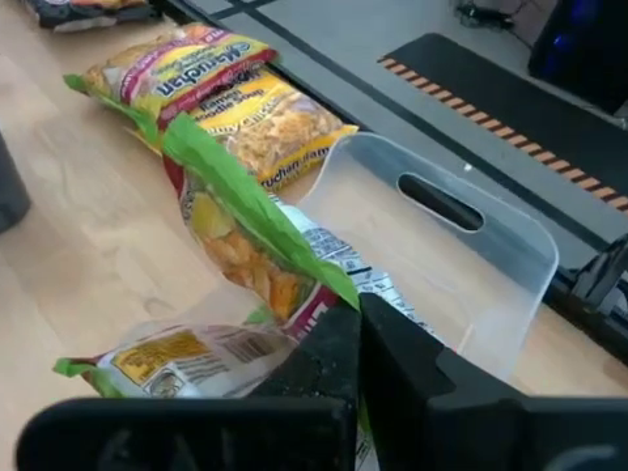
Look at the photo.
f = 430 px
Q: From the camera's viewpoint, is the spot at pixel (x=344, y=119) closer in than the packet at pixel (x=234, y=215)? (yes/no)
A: no
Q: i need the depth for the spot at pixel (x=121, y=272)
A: approximately 10.7 inches
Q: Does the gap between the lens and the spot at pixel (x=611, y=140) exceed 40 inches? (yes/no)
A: yes
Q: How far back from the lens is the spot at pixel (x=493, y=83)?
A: approximately 78.8 inches
